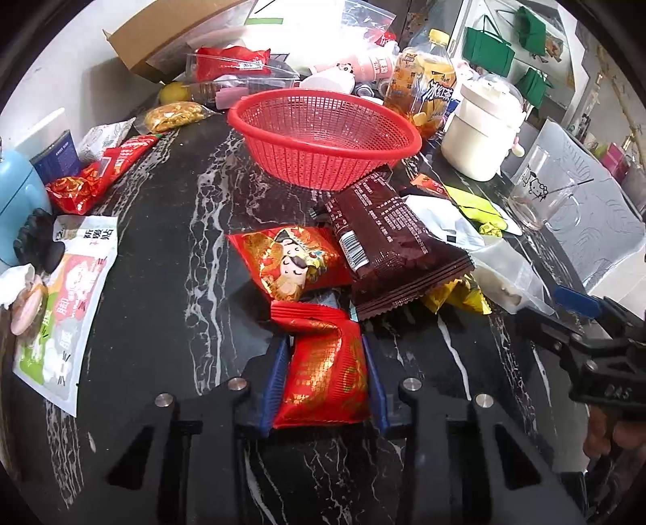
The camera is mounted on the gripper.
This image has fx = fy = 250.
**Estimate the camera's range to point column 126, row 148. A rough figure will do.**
The camera is 0.21 meters from point column 126, row 148.

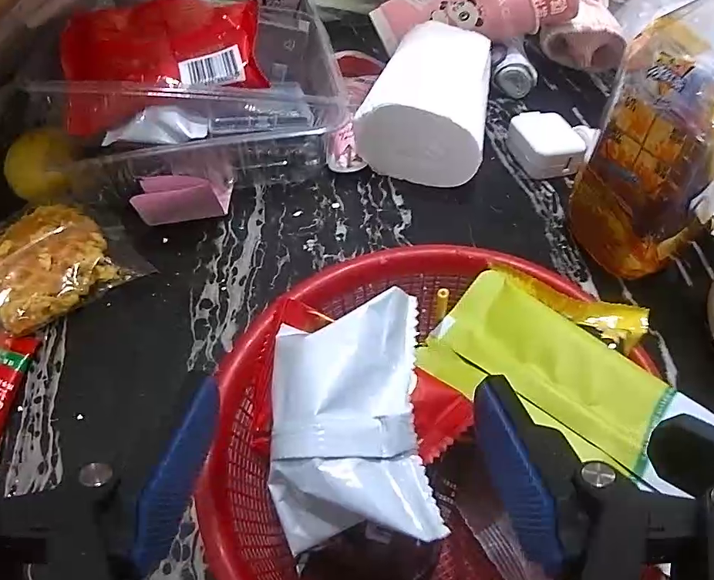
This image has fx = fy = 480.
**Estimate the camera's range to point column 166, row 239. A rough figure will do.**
The camera is 0.27 meters from point column 166, row 239.

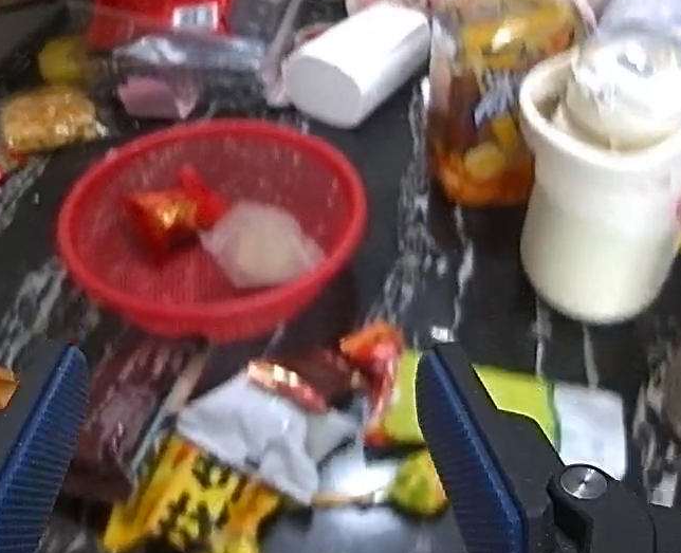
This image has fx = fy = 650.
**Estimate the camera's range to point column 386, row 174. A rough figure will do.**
The camera is 0.48 meters from point column 386, row 174.

